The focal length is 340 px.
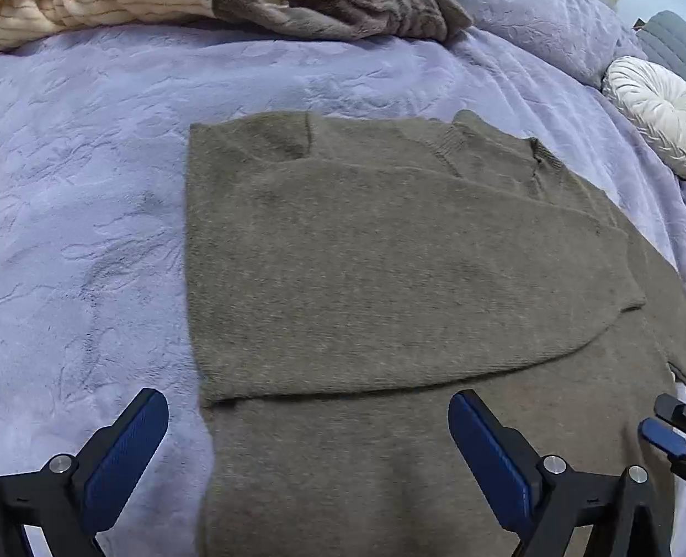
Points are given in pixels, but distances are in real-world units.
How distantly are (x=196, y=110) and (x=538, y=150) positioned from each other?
1.008ft

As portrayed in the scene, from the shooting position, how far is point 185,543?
4.38 inches

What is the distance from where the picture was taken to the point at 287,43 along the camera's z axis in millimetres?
281

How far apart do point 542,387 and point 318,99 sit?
264mm

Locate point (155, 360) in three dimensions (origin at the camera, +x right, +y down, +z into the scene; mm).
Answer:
(-92, 40, 148)

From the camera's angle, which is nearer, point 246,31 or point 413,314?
point 413,314

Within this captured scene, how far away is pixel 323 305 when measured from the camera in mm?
170

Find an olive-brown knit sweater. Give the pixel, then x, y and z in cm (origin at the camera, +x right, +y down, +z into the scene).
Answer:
[388,304], at (2.4, 1.3, 17.9)

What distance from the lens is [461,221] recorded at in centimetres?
21.8

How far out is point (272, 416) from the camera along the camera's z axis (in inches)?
5.69

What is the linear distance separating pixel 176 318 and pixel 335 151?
147 millimetres

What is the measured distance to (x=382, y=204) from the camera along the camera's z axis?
0.678 feet

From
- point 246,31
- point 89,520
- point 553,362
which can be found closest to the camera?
point 89,520

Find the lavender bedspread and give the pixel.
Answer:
[29,248]

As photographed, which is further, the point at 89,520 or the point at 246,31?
the point at 246,31

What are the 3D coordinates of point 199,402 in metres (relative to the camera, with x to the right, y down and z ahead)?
(-0.067, 0.059, 0.144)

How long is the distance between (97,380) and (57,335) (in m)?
0.037

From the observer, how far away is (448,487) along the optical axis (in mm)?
146

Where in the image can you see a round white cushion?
(664, 116)

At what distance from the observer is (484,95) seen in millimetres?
321
